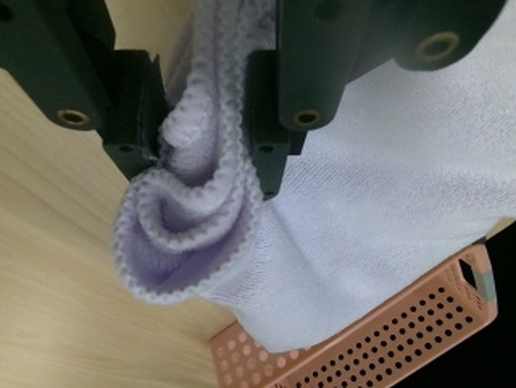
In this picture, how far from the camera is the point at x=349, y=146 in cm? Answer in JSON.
{"estimate_cm": 15.5}
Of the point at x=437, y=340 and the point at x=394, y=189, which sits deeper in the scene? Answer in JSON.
{"estimate": "point at x=437, y=340"}
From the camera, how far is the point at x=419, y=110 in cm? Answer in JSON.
{"estimate_cm": 12.7}
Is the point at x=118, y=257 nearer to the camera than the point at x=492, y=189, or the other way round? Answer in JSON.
{"estimate": "point at x=118, y=257"}
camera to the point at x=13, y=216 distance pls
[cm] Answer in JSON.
{"estimate_cm": 22.5}
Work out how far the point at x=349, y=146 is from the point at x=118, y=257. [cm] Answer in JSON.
{"estimate_cm": 10.9}
